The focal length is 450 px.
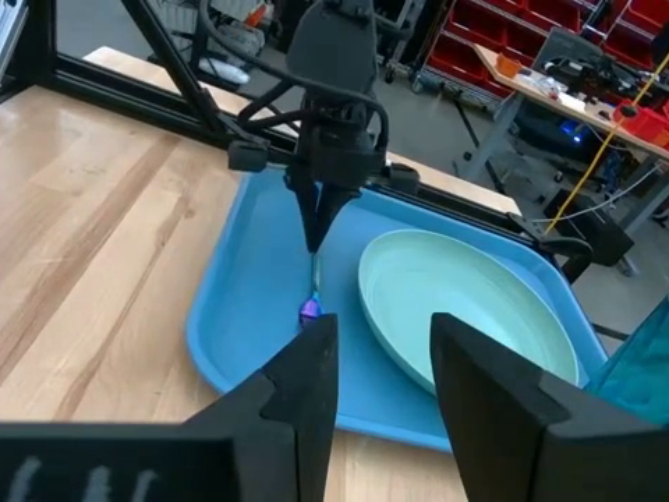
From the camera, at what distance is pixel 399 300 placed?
466 millimetres

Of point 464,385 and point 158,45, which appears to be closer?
point 464,385

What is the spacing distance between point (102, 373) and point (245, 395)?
0.283 metres

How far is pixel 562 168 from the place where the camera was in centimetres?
340.3

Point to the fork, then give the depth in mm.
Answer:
[312, 272], 455 mm

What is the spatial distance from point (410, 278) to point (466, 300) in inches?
2.87

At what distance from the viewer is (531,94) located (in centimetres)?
210.0

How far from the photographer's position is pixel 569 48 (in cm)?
246.9

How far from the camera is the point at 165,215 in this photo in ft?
1.455

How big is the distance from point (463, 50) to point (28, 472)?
13.355ft

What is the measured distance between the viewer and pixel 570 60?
2272 millimetres

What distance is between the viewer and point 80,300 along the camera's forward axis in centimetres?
33.8

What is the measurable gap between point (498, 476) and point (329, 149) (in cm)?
31.4

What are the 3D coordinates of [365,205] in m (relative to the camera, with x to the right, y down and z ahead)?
(0.041, -0.058, 0.584)

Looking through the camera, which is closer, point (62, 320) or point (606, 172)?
point (62, 320)

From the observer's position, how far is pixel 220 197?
0.497 meters

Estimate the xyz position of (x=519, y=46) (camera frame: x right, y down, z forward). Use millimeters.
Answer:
(1474, -1629, 3580)

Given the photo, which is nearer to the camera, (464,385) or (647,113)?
(464,385)
